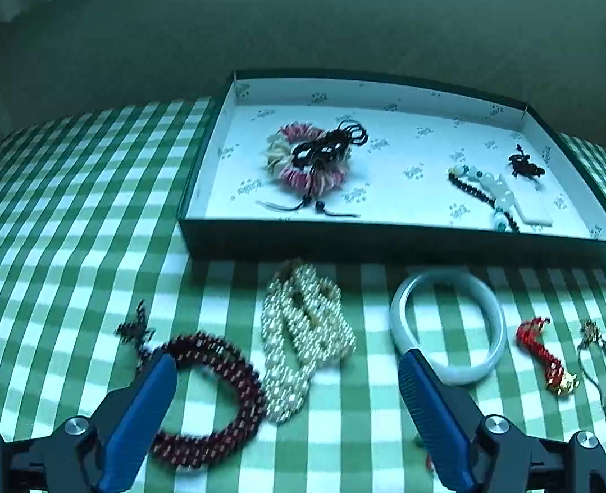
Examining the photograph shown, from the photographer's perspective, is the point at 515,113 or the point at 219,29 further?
the point at 219,29

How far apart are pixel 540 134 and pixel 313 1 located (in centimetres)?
33.1

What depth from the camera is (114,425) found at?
0.069 metres

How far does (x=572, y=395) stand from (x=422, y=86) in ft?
0.993

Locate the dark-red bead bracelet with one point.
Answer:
(228, 398)

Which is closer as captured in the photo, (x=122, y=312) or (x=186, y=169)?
(x=122, y=312)

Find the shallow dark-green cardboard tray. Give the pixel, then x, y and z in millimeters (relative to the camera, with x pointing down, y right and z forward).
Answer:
[402, 247], at (0, 55, 187)

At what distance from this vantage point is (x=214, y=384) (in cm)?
15.1

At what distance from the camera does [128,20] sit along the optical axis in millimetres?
381

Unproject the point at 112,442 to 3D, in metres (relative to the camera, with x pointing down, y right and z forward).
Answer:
(0.046, -0.045, 0.063)

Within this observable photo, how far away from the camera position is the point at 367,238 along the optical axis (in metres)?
0.180

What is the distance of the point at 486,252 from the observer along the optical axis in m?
0.190

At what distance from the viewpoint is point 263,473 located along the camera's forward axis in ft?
0.411

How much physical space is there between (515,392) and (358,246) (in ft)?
0.397

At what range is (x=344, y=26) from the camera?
1.373 ft

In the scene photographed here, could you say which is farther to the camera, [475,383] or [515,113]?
[515,113]

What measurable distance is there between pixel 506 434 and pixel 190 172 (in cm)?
19.5

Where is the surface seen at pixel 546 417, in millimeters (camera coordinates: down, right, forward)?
(90, 136, 138)

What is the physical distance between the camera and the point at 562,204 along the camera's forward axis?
0.830 feet
